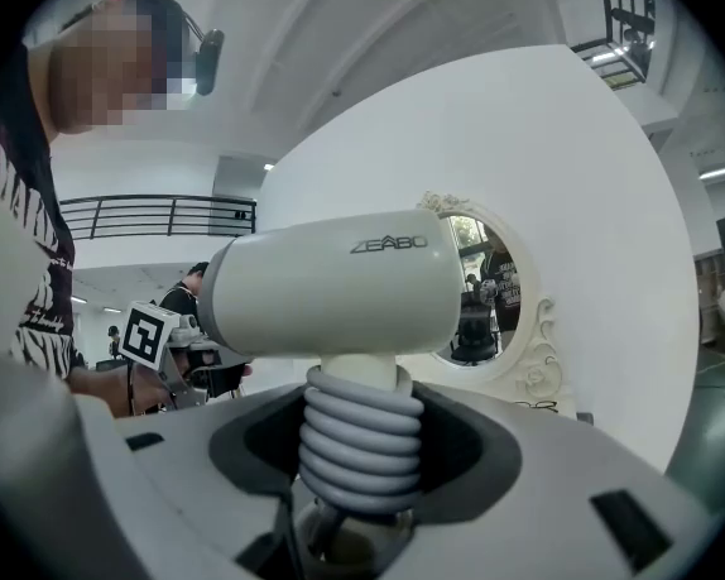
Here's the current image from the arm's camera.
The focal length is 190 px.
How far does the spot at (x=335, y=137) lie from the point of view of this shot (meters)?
1.169 meters
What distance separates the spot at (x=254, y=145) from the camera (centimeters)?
352.2 centimeters
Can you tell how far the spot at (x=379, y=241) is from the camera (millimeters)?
71 millimeters
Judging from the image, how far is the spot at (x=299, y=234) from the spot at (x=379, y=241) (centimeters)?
3.5 centimeters
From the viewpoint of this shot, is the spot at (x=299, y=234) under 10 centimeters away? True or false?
True
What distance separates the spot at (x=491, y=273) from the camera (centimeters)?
54.4 centimeters
